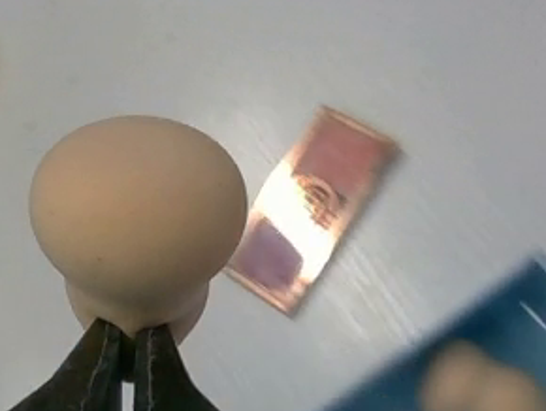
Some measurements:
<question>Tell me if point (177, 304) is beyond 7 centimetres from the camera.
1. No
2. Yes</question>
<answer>2</answer>
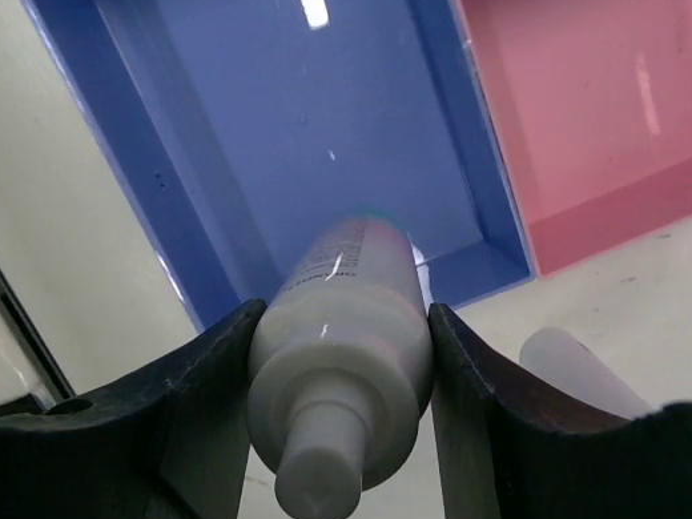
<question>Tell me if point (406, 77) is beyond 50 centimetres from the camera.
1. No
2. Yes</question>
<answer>1</answer>
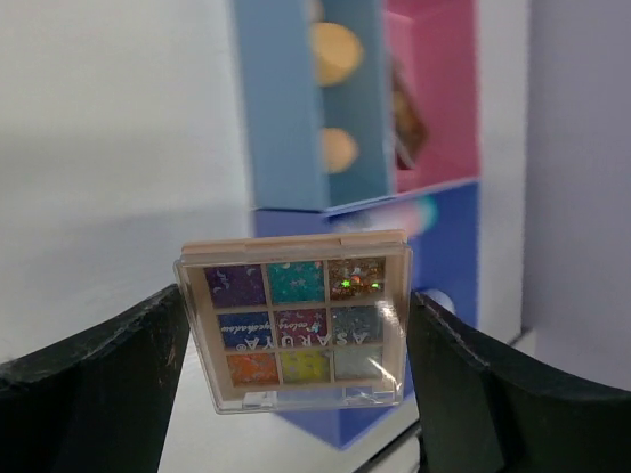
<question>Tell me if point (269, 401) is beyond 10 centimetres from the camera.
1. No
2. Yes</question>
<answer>2</answer>
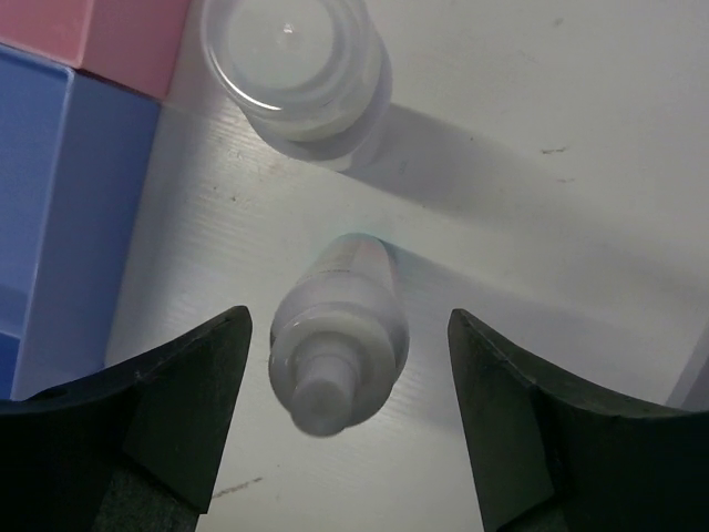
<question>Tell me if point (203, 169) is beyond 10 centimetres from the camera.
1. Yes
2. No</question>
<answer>1</answer>
